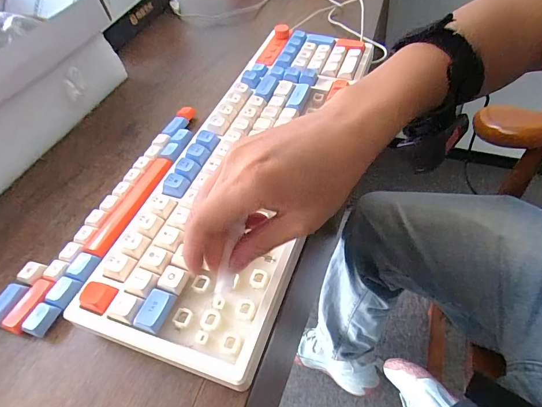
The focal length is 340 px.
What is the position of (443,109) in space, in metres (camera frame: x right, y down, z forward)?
(0.131, -0.071, 0.248)

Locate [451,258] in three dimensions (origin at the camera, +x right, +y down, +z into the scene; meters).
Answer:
(0.259, 0.078, 0.467)

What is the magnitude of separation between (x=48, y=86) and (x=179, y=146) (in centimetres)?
16.6

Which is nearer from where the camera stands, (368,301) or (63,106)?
(63,106)

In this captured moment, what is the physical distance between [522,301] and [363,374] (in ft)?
1.63

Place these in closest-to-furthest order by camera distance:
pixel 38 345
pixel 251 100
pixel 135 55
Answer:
1. pixel 38 345
2. pixel 251 100
3. pixel 135 55

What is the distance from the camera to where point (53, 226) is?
33.9cm

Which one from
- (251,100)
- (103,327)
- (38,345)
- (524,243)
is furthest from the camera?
(524,243)

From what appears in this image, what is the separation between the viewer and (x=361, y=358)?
30.86 inches

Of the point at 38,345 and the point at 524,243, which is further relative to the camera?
the point at 524,243

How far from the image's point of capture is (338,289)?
782 millimetres

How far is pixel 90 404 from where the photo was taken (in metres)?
0.23

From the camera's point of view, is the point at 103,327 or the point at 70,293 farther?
the point at 70,293

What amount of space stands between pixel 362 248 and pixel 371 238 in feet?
0.10

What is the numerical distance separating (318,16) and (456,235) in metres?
0.40

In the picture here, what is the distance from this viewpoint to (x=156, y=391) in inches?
9.17

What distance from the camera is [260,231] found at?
0.21m

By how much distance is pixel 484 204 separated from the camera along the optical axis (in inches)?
18.61

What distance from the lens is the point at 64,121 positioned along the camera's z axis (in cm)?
41.5

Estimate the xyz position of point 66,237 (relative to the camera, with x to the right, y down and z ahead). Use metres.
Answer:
(-0.187, 0.031, 0.327)

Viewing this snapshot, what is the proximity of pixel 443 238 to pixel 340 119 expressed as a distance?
1.200 ft

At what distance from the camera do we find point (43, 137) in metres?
0.39

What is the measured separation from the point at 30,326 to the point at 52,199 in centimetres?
14.7
